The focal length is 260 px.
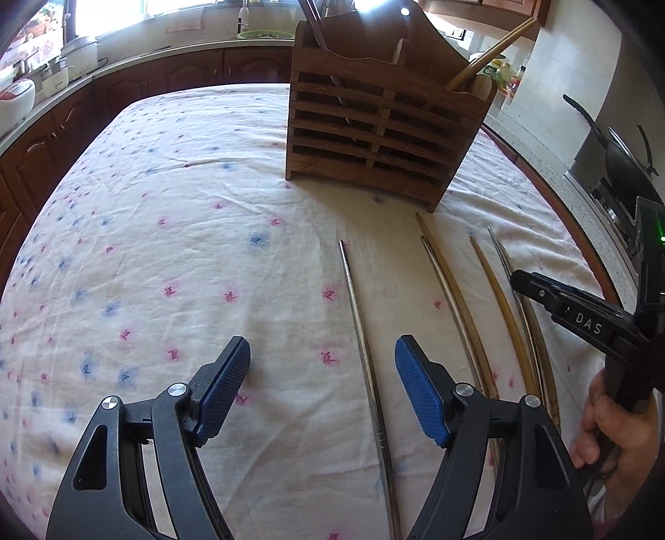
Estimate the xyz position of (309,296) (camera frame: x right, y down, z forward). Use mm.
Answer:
(-6, 14, 148)

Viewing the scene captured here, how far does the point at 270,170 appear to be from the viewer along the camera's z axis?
215mm

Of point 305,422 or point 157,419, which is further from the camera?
point 305,422

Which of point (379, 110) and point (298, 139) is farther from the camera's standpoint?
point (298, 139)

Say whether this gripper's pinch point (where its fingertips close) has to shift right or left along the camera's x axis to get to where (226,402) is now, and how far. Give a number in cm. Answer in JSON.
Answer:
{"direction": "left", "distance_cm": 3.6}

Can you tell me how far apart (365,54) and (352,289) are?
0.606ft

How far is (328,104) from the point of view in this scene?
155mm

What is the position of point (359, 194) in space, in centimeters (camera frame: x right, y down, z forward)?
(3.4, -6.7, 21.2)

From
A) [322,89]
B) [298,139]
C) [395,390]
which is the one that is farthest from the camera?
[298,139]

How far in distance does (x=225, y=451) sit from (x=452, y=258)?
0.20 metres

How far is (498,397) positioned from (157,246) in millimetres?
250

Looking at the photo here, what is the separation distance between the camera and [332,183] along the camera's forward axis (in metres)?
0.21

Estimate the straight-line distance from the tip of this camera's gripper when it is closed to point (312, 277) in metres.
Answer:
0.04

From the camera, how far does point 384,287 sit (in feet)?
0.53

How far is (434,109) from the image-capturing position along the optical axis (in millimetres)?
144

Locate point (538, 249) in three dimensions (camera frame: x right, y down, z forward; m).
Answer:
(0.266, -0.028, 0.227)

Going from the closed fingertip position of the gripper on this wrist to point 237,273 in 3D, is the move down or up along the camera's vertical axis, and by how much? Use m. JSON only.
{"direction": "up", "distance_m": 0.034}

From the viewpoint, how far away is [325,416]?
4.37 inches

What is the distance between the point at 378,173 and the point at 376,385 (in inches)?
6.32

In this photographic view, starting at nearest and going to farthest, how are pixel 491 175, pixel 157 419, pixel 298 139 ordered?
pixel 157 419, pixel 298 139, pixel 491 175

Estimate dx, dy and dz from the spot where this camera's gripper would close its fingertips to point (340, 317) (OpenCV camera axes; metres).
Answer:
(0.012, -0.010, 0.013)

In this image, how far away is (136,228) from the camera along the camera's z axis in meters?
0.15

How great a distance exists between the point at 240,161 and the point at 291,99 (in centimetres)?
8.6

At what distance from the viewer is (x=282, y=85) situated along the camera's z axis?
0.37 meters

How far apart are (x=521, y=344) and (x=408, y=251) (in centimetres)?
12.0

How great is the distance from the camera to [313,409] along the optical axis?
11.2 cm
